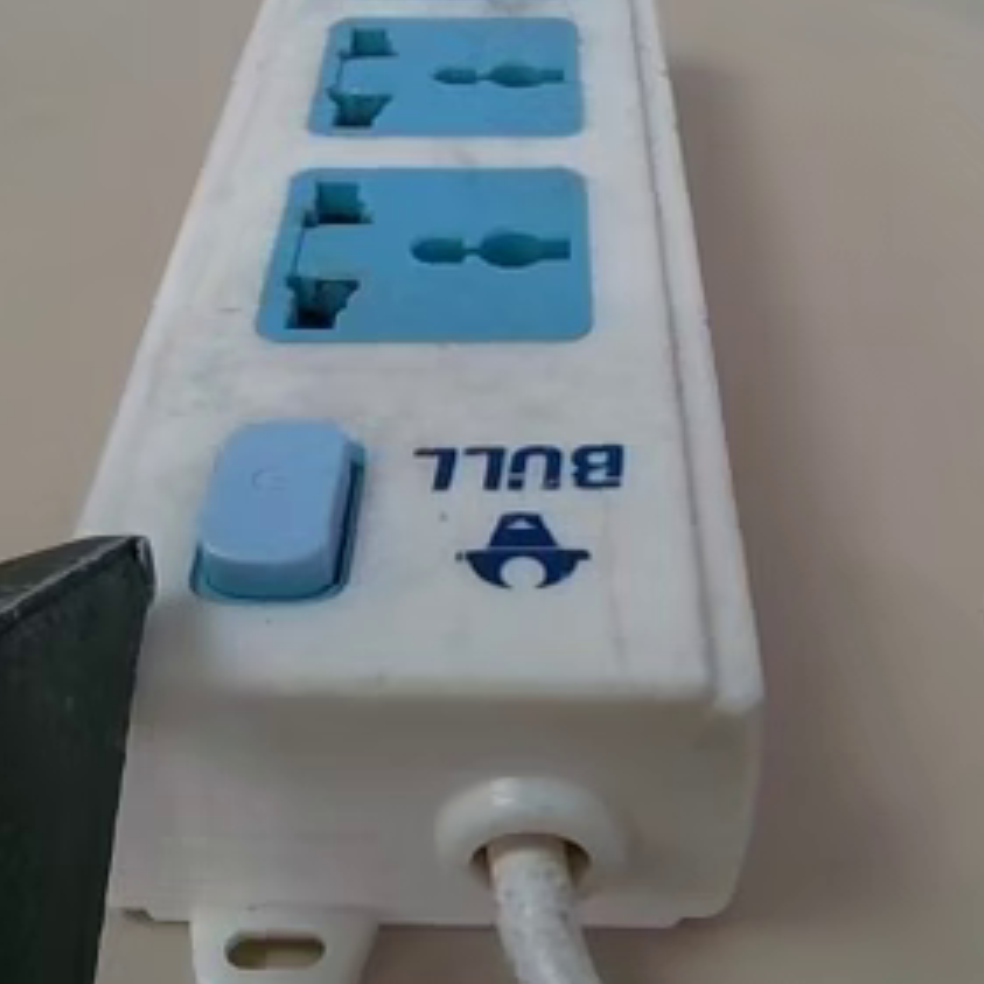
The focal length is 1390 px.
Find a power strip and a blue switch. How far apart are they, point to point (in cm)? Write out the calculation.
Power strip: pixel (414, 463), depth: about 11.7 cm
Blue switch: pixel (285, 481), depth: about 11.0 cm
Gap across the image: about 1.0 cm
Depth gap = 11.7 - 11.0 = 0.7 cm
Total distance = sqrt(gap across the image^2 + depth gap^2) = sqrt(1.0^2 + 0.7^2) = 1.2 cm
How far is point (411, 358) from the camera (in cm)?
12.8
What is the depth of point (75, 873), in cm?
8.5
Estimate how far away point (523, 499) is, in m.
0.114
